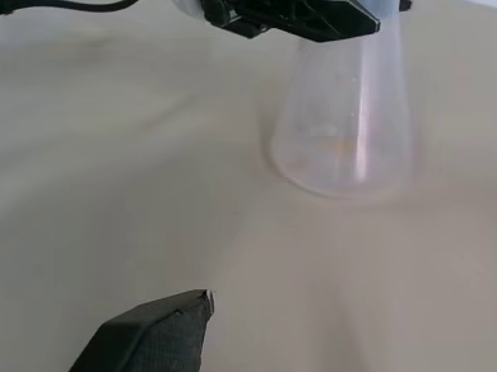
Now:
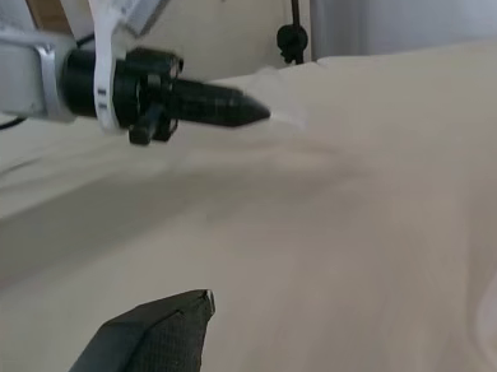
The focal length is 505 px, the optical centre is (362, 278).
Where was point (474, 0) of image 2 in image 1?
out of view
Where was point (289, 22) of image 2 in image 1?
out of view
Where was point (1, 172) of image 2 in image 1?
out of view
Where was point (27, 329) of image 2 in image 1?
out of view
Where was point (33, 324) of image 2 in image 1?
out of view
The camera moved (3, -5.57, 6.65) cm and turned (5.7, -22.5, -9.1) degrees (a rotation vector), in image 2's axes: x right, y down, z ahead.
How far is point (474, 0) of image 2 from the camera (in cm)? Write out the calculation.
Match in image 1: out of view, so can't triangulate
Depth by eye ≈ 83.8 cm
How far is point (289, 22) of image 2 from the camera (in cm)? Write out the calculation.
Match in image 1: out of view, so can't triangulate
Depth by eye ≈ 103.8 cm
